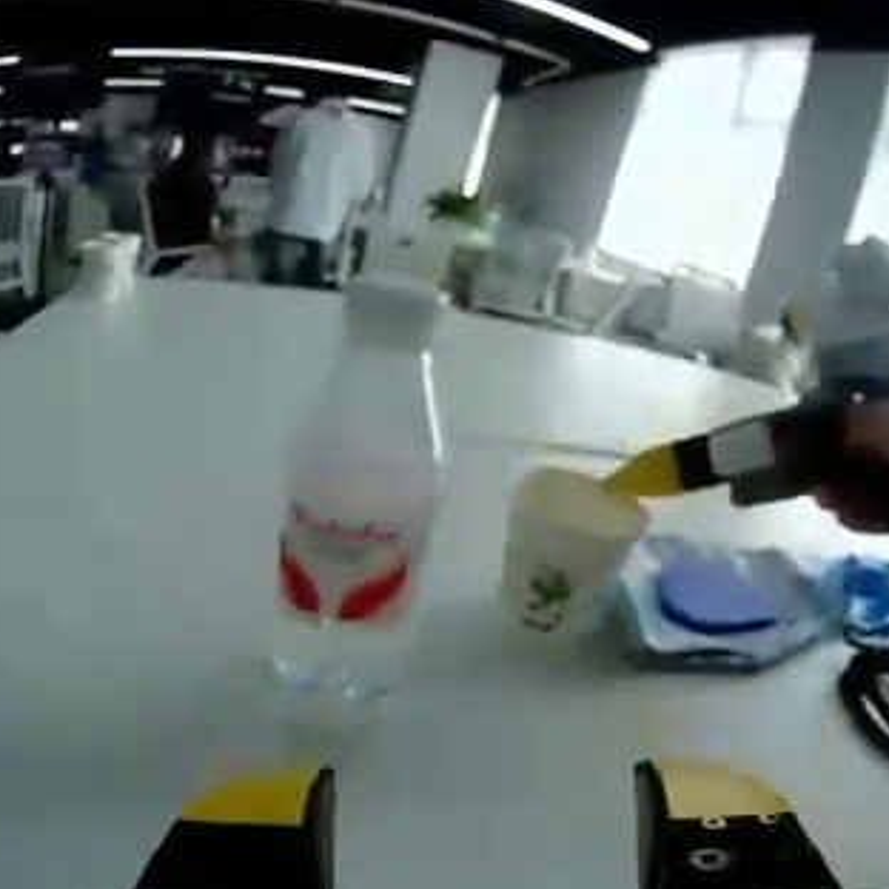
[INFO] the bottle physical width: 4.9 centimetres
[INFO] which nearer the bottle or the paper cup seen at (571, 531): The bottle
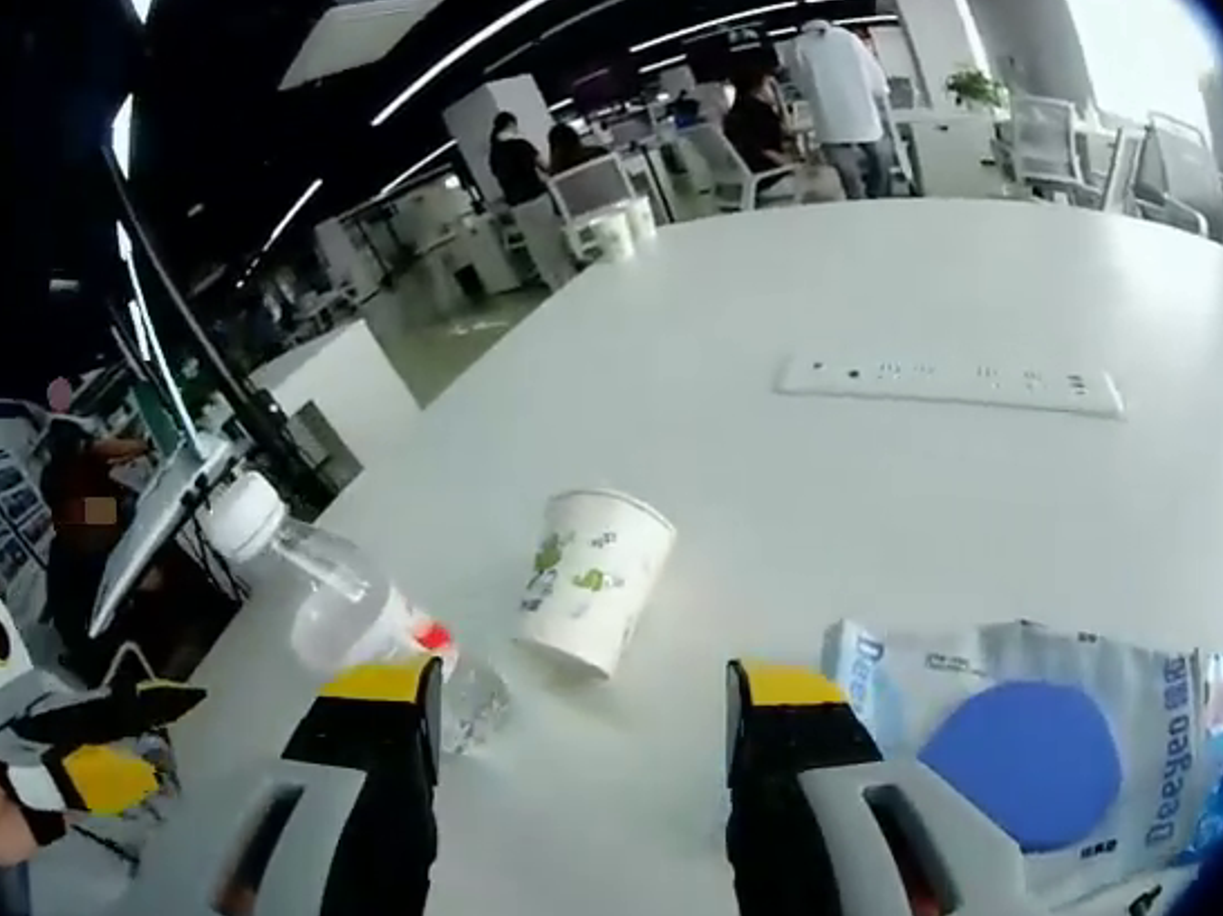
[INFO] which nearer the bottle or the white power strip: The bottle
